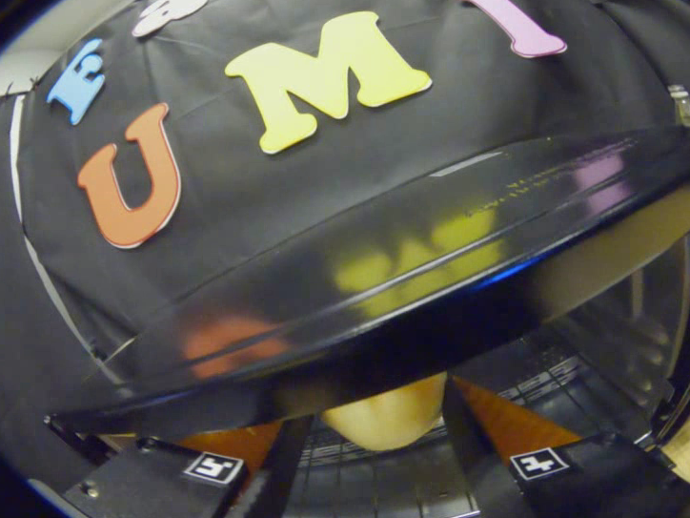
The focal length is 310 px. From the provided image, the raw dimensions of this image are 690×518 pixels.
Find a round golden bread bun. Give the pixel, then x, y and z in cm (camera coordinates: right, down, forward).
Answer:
(385, 413), at (1.5, 7.3, 11.1)

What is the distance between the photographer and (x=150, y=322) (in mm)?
582

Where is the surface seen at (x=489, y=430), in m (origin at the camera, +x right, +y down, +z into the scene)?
(0.049, 0.069, 0.082)

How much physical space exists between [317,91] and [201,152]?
0.262 meters

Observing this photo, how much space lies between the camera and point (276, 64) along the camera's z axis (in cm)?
49.0

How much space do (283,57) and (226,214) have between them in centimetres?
38.6

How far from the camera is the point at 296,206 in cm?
54.1

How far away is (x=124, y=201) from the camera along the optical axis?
1.748 feet

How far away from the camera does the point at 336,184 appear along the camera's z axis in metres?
0.529

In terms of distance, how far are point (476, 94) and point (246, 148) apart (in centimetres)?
45.5

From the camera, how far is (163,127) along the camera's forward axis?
1.657ft

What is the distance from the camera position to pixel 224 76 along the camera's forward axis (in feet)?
1.623

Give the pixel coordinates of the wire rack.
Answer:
(380,488)

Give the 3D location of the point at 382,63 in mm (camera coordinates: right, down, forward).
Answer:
(62, -434, 475)

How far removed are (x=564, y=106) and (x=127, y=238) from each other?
1007mm

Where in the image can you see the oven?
(429, 250)

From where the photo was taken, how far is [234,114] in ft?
1.675
